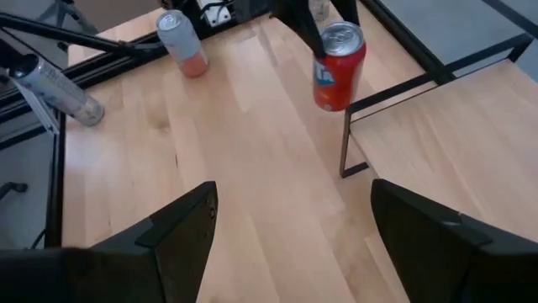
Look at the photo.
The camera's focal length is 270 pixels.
[INFO] the can at pixel <339, 67> lateral displacement from the fingertips: right 0.072 m
[INFO] the can at pixel <339, 67> ahead of fingertips along the approach axis: 0.243 m
[INFO] Image up/down needed from the tool axis for the can at pixel <339, 67>: up
